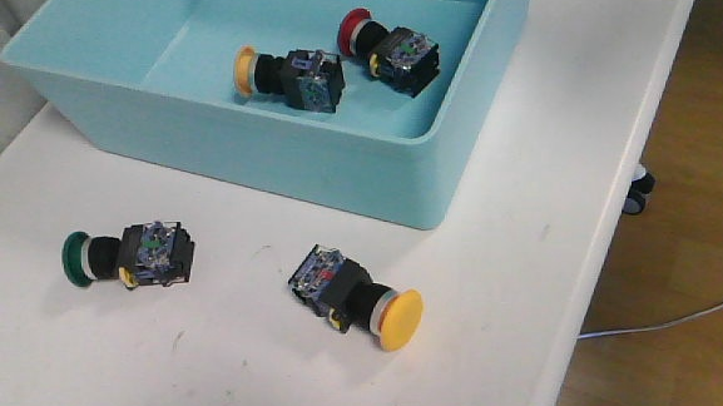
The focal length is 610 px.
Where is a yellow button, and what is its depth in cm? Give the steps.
Position in the image: (405, 310)
Endpoints: (386, 348), (414, 291)
Apparent size = √((414 − 386)² + (348 − 291)²) = 64 px
True size ≈ 3.5 cm
Distance = focal length × true size ÷ apparent size = 610 × 3.5 ÷ 64 = 33.4 cm
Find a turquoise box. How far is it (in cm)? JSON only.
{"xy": [132, 57], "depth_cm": 49.0}
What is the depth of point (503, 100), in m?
0.430
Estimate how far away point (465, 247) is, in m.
0.384
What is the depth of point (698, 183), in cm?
130.6
